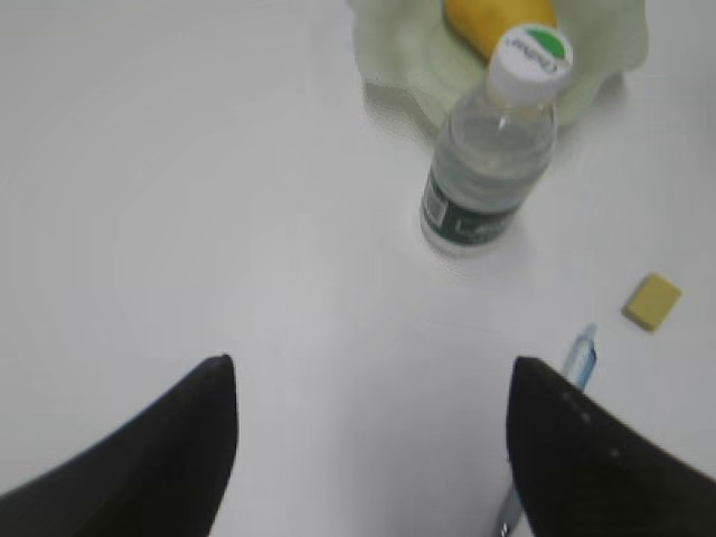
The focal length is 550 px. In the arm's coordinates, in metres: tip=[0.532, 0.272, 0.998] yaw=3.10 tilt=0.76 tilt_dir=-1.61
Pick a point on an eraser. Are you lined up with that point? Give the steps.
Eraser: at (652, 302)
Going straight down, the gripper lands at: (363, 445)
Gap right in the picture ≈ 0.181 m
Gap up in the picture ≈ 0.086 m
Picture right, in the arm's axes = (cos(yaw), sin(yaw)) = (cos(3.10), sin(3.10)) = (-0.999, 0.042)
Picture up, in the arm's axes = (-sin(yaw), cos(yaw)) = (-0.042, -0.999)
Move = gap right * picture right + gap up * picture up = 0.181 * (-0.999, 0.042) + 0.086 * (-0.042, -0.999) = (-0.184, -0.078) m
Target = tip + move = (0.532, 0.272) + (-0.184, -0.078) = (0.348, 0.194) m
Length of the move = sqrt((-0.184)^2 + (-0.078)^2) = 0.200 m
Lined up (within 0.02 m)? 0.200 >= 0.02, so no
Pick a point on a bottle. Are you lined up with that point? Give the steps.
Bottle: at (487, 168)
Going straight down, the gripper lands at: (363, 445)
Gap right in the picture ≈ 0.060 m
Gap up in the picture ≈ 0.123 m
Picture right, in the arm's axes = (cos(yaw), sin(yaw)) = (cos(3.10), sin(3.10)) = (-0.999, 0.042)
Picture up, in the arm's axes = (-sin(yaw), cos(yaw)) = (-0.042, -0.999)
Move = gap right * picture right + gap up * picture up = 0.060 * (-0.999, 0.042) + 0.123 * (-0.042, -0.999) = (-0.065, -0.120) m
Target = tip + move = (0.532, 0.272) + (-0.065, -0.120) = (0.467, 0.152) m
Length of the move = sqrt((-0.065)^2 + (-0.120)^2) = 0.136 m
Lined up (within 0.02 m)? 0.136 >= 0.02, so no
